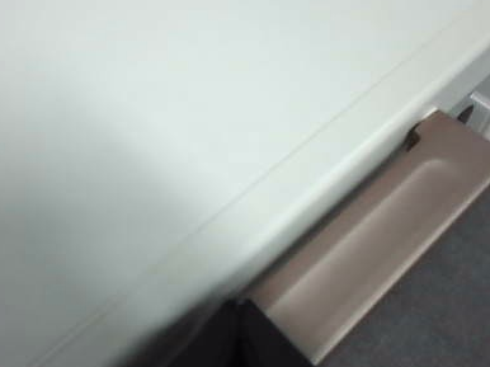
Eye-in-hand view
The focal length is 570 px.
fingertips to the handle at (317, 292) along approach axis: 2.1 cm
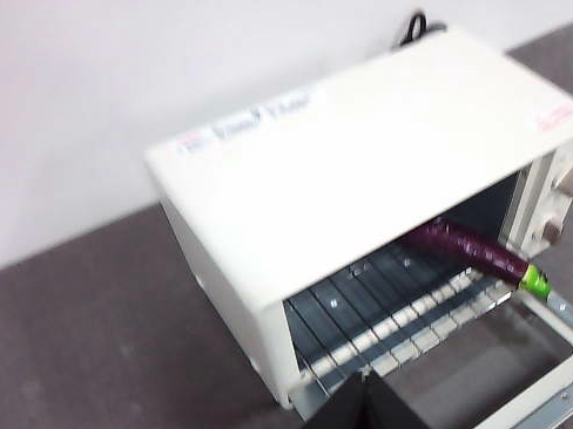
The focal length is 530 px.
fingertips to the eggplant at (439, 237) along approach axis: 40.0 cm
